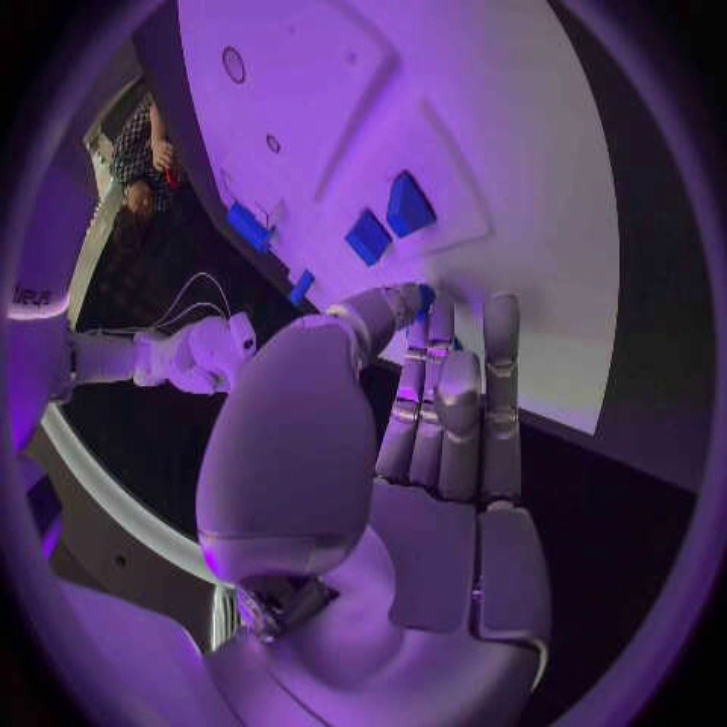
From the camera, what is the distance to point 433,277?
0.123m

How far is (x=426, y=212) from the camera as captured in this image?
0.079 meters

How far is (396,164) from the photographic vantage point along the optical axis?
0.073 metres

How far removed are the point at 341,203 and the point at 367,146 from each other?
0.155 ft

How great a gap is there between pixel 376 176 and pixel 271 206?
0.408 feet

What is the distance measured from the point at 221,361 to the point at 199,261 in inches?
18.16

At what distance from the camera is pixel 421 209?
0.078 m

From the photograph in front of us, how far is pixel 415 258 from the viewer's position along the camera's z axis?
0.117 meters

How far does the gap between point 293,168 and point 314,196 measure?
0.022m

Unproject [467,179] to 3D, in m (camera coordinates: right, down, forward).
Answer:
(0.040, -0.058, 0.062)

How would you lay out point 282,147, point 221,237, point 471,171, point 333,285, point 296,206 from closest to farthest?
point 471,171 < point 282,147 < point 296,206 < point 333,285 < point 221,237

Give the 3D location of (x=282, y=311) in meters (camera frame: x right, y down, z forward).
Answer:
(-0.288, -0.146, 0.669)

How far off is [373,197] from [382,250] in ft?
0.081

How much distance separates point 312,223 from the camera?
6.30 inches

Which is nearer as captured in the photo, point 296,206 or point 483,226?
point 483,226

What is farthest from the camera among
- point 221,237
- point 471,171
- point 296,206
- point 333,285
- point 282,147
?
point 221,237

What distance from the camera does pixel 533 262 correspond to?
0.069 meters

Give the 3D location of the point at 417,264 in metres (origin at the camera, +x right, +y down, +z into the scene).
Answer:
(0.033, -0.051, 0.123)

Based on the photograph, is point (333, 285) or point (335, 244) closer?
point (335, 244)

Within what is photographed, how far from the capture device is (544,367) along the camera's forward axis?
108 millimetres

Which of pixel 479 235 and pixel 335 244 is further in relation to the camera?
pixel 335 244

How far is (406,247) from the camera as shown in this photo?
0.366 feet
